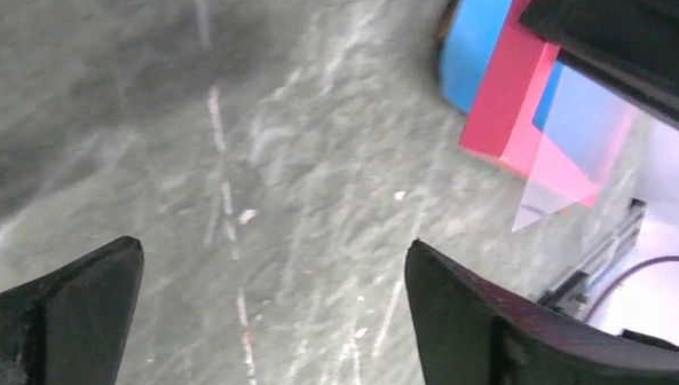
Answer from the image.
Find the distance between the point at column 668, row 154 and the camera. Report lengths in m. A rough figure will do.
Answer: 0.70 m
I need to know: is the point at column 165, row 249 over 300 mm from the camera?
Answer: no
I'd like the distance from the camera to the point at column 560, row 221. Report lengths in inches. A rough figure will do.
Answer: 21 in
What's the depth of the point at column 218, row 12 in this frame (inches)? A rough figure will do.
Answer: 7 in
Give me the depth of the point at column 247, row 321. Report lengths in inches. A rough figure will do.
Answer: 10 in
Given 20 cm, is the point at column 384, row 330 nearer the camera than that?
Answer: no
